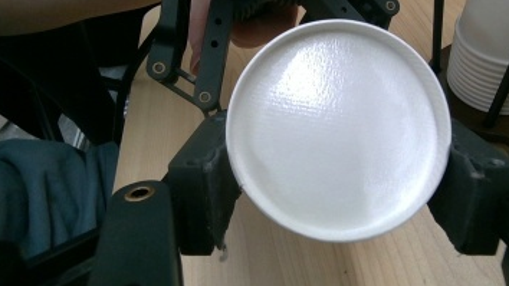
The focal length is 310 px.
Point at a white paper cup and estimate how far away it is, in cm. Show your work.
Position in the image: (338, 124)
Edges: (228, 112), (448, 149)
Apparent size = sqrt((448 - 228)^2 + (149 - 112)^2) = 223 px
Physical size ≈ 5.6 cm
Distance = focal length * physical size / apparent size = 310 * 5.6 / 223 = 7.8 cm
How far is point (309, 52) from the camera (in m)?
0.08
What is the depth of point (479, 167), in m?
0.07
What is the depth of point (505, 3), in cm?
17.4
